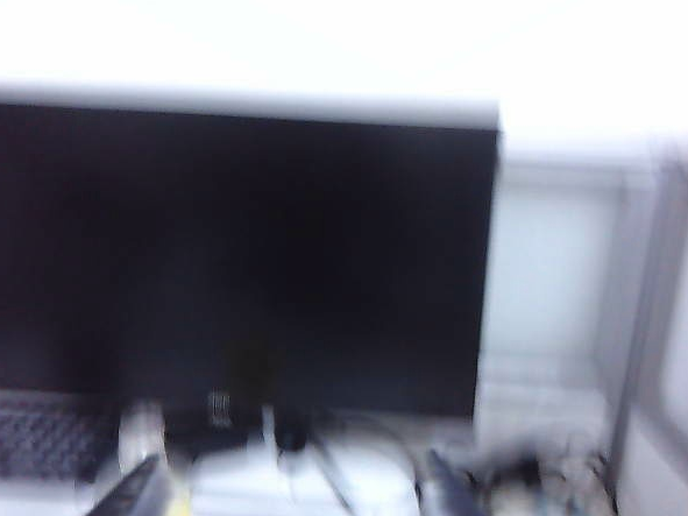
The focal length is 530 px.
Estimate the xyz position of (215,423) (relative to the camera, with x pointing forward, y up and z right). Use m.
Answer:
(0.577, -0.179, -0.139)

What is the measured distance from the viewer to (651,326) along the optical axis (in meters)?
0.605

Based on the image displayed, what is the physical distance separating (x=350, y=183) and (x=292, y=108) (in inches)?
3.53

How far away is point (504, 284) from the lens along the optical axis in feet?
2.250

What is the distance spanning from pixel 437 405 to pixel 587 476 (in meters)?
0.238

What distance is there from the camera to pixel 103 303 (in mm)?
554

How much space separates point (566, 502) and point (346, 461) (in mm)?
260

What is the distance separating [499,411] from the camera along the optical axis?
2.176 ft

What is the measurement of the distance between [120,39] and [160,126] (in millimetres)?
196

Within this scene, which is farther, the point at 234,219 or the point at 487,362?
the point at 487,362

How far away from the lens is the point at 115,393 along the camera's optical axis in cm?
57.7

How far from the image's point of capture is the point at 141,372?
569 millimetres

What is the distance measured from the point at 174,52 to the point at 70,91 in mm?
148

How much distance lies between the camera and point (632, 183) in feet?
2.105

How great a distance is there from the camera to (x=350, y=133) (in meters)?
0.498

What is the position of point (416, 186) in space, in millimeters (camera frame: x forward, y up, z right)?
(501, 67, 69)

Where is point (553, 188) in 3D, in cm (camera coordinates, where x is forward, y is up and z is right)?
(65.9, 8.7, 26.1)

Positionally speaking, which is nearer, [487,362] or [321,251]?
[321,251]

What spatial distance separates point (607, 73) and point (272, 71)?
1.259 feet

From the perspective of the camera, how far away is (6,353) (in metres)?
0.578
